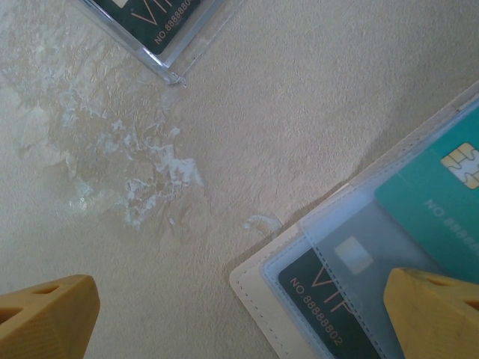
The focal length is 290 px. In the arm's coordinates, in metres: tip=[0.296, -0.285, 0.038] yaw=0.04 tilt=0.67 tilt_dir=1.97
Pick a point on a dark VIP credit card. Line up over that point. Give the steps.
Dark VIP credit card: pixel (329, 288)
Where the gripper would land: (253, 274)
Error right in the picture ≈ 0.029 m
Error up in the picture ≈ -0.003 m
Picture right, in the arm's axes = (cos(yaw), sin(yaw)) = (cos(0.04), sin(0.04)) = (0.999, 0.040)
Picture up, in the arm's axes = (-sin(yaw), cos(yaw)) = (-0.040, 0.999)
Move = error right × picture right + error up × picture up = 0.029 × (0.999, 0.040) + (-0.003) × (-0.040, 0.999) = (0.029, -0.002) m
Goal = tip + move = (0.296, -0.285) + (0.029, -0.002) = (0.325, -0.287) m
Length of the move = √(0.029² + (-0.002)²) = 0.029 m
Lined up before moving (within 0.02 m)? 0.029 ≥ 0.02, so no
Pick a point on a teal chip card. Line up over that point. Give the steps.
Teal chip card: pixel (441, 194)
Where the gripper would land: (253, 274)
Error right in the picture ≈ 0.063 m
Error up in the picture ≈ 0.027 m
Picture right, in the arm's axes = (cos(yaw), sin(yaw)) = (cos(0.04), sin(0.04)) = (0.999, 0.040)
Picture up, in the arm's axes = (-sin(yaw), cos(yaw)) = (-0.040, 0.999)
Move = error right × picture right + error up × picture up = 0.063 × (0.999, 0.040) + 0.027 × (-0.040, 0.999) = (0.062, 0.029) m
Goal = tip + move = (0.296, -0.285) + (0.062, 0.029) = (0.358, -0.256) m
Length of the move = √(0.062² + 0.029²) = 0.068 m
Lined up before moving (within 0.02 m)? 0.068 ≥ 0.02, so no
